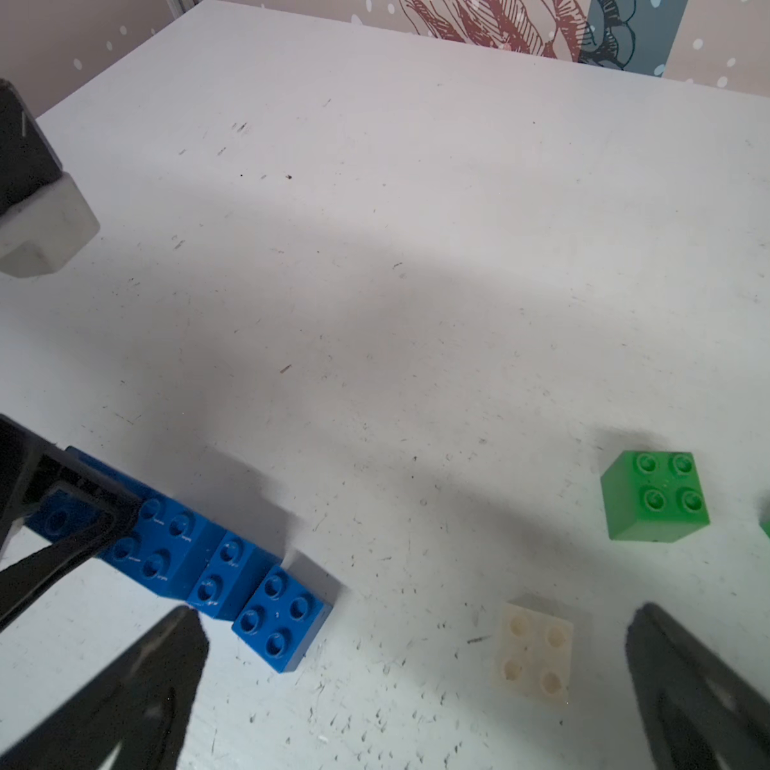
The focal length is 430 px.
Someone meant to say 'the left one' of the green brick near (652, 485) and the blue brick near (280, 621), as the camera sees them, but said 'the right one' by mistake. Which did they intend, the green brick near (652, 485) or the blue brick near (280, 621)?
The blue brick

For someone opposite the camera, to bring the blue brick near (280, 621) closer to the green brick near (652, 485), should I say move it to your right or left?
Left

